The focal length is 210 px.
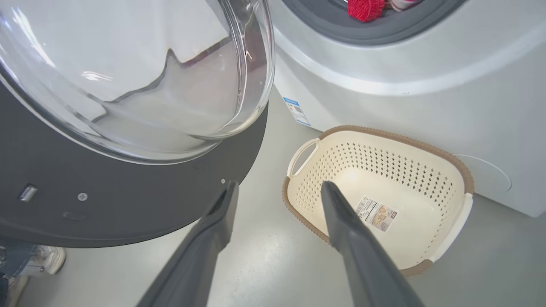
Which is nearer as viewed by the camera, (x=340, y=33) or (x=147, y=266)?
(x=340, y=33)

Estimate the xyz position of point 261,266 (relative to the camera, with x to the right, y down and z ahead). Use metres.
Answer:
(-0.025, 0.274, 0.501)

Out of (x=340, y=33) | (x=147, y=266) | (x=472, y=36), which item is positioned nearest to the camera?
(x=472, y=36)

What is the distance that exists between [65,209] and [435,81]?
1.395 ft

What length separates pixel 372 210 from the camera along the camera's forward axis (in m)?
0.453

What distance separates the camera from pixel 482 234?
13.77 inches

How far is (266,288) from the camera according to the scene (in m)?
0.466

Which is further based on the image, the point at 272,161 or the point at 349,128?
the point at 272,161

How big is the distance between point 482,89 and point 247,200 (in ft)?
1.850

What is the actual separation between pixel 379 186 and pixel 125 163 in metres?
0.480

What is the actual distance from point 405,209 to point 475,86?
0.276 meters

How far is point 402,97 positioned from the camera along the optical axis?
31.8 cm

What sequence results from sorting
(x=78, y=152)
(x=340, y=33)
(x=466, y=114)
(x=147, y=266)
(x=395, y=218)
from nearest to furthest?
(x=78, y=152) < (x=466, y=114) < (x=340, y=33) < (x=395, y=218) < (x=147, y=266)

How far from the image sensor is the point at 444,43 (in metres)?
0.235

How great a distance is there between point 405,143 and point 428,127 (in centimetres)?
5.7

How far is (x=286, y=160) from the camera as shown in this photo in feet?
2.171

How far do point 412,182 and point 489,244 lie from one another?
6.01 inches

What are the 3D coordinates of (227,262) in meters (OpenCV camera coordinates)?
(-0.118, 0.288, 0.549)

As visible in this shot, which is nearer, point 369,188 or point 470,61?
point 470,61

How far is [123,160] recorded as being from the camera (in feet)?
0.645

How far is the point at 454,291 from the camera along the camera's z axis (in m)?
0.327

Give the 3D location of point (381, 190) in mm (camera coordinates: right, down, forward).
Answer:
(247, 84, 467)

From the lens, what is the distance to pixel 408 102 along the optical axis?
12.48 inches
